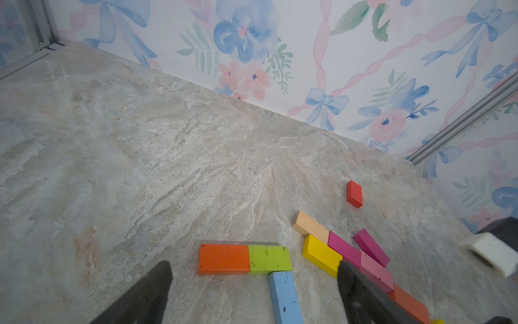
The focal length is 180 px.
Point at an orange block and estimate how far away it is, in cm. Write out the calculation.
Location: (224, 259)
Edges: (199, 259), (249, 259)
Apparent size = 249 - 199 = 50 px
Actual size ~ 5.8 cm
Distance from the camera = focal length * actual size / apparent size = 180 * 5.8 / 50 = 20.9 cm
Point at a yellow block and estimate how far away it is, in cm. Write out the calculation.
Location: (317, 252)
Edges: (316, 265), (328, 246)
Apparent size = sqrt((328 - 316)**2 + (265 - 246)**2) = 22 px
Actual size ~ 3.2 cm
Distance from the camera = focal length * actual size / apparent size = 180 * 3.2 / 22 = 26.2 cm
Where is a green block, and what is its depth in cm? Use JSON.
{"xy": [268, 258], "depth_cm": 23.0}
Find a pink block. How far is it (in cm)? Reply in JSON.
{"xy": [369, 246], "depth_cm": 31.1}
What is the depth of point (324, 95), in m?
0.531
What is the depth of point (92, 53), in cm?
37.9
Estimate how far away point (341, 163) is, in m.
0.482
